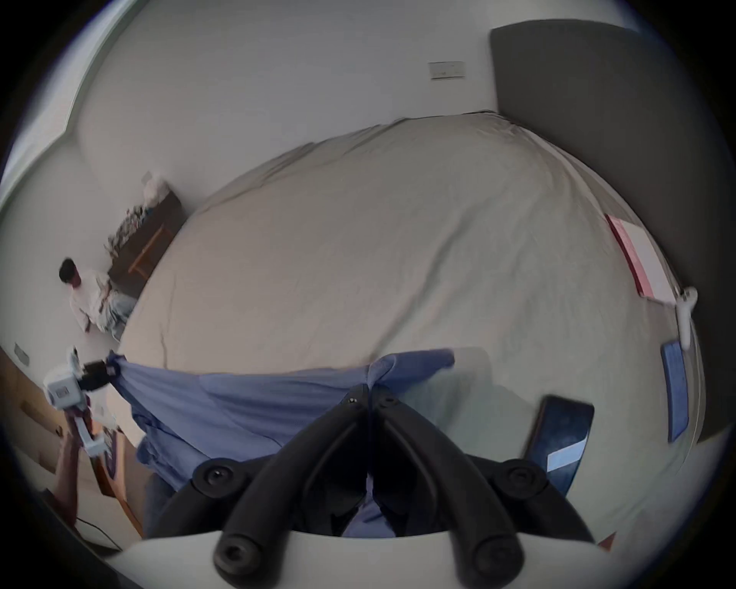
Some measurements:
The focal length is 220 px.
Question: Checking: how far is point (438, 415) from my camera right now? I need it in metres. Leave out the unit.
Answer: 0.204

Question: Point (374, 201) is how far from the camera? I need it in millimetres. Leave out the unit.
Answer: 458

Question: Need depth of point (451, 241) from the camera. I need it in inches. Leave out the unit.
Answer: 13.0

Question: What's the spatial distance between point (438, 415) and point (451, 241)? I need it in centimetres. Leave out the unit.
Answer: 25.9

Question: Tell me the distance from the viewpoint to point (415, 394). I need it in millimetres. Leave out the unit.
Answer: 223

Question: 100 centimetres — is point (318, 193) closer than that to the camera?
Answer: yep

